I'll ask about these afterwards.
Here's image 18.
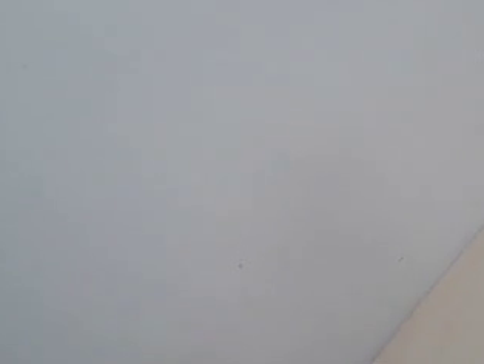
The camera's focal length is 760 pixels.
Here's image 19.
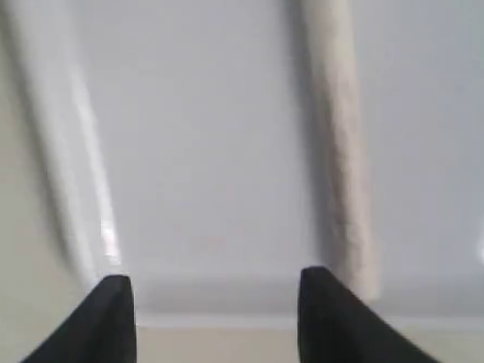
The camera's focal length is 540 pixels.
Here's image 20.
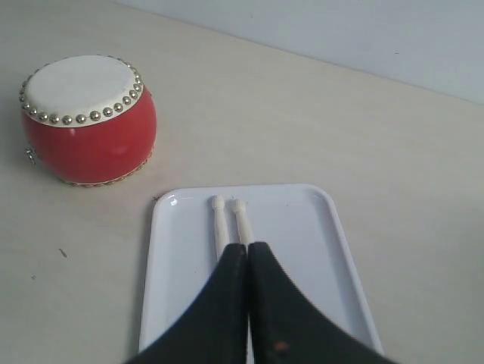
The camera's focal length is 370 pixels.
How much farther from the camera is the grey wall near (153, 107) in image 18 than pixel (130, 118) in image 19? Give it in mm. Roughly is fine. 450 mm
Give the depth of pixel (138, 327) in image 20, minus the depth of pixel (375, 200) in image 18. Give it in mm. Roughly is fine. -351 mm
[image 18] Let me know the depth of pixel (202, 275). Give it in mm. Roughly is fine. 703 mm
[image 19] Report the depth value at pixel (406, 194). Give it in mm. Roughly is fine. 214 mm
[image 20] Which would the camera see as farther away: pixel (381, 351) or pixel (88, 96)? pixel (88, 96)
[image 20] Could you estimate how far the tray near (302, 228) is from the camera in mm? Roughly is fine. 397 mm
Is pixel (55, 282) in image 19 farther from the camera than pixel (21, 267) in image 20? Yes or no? no
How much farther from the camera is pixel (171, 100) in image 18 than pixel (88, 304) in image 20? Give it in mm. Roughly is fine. 315 mm
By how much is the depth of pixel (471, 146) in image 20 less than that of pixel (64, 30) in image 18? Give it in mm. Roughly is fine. 138 mm
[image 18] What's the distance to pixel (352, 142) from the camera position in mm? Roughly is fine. 658 mm
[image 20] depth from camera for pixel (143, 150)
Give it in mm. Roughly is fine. 425 mm
